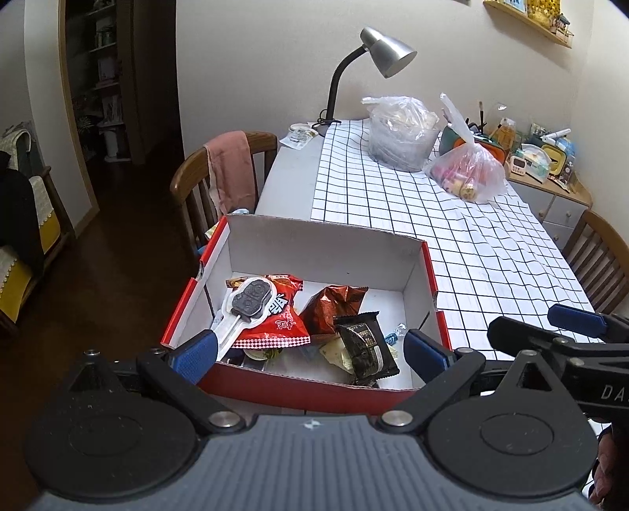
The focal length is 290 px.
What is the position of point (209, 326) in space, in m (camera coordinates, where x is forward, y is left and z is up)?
(0.359, 0.132, -0.084)

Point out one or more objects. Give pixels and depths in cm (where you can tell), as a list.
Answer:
- small blue wrapped candy (392, 338)
- red cardboard box (429, 271): 34.3 cm
- silver desk lamp (387, 53): 66.9 cm
- crinkled copper-red foil packet (334, 311)
- black wrapped bar (368, 348): 28.2 cm
- red snack packet (281, 326): 30.9 cm

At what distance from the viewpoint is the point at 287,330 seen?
1.013 ft

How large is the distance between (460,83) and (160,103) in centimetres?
270.0

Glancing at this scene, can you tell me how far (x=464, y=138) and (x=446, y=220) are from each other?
0.781 feet

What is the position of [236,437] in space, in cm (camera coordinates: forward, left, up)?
(5.3, 1.6, -3.7)

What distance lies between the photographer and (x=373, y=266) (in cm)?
42.1

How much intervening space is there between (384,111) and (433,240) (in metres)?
0.426

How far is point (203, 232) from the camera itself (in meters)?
0.800

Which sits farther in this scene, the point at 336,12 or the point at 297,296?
the point at 336,12

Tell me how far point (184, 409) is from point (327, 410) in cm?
26.3

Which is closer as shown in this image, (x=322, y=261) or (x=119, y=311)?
(x=322, y=261)

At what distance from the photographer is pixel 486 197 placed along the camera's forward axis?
690mm

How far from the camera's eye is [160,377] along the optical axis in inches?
2.92

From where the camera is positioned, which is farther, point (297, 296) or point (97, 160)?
point (97, 160)

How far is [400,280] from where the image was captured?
0.432 metres

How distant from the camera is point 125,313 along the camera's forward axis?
118.1cm

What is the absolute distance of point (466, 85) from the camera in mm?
913
